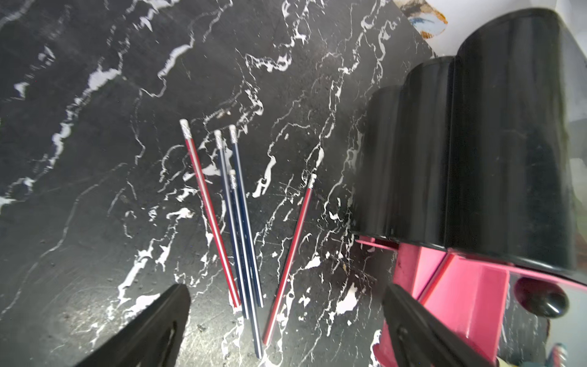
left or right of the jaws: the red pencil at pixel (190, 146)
Left
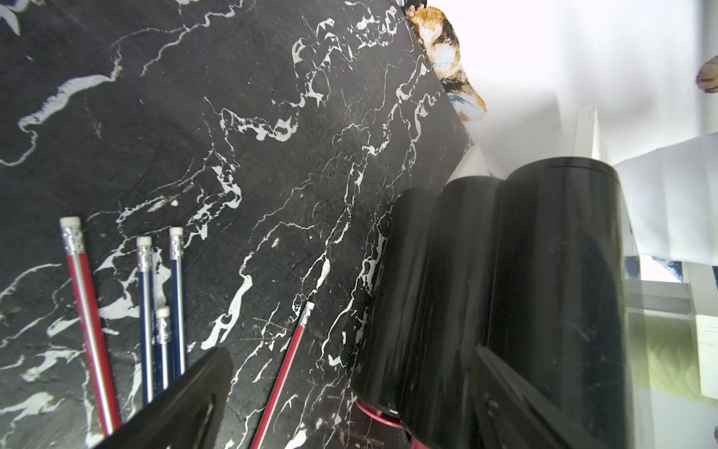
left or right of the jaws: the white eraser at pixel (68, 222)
Left
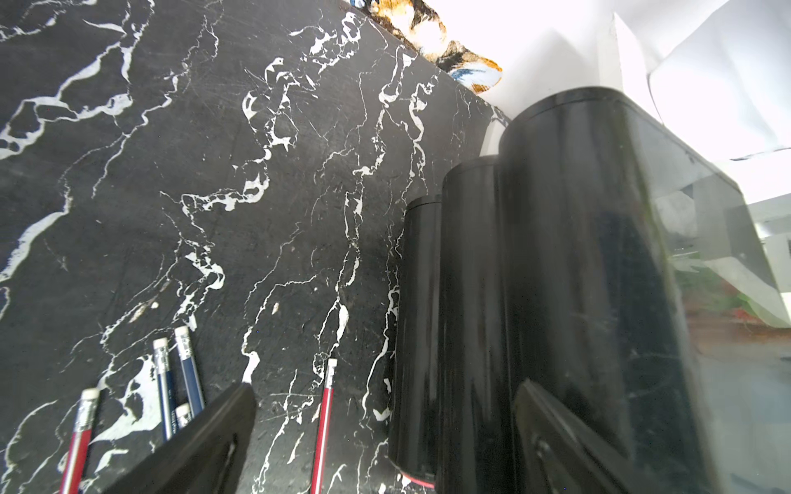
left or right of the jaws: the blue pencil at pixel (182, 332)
Left
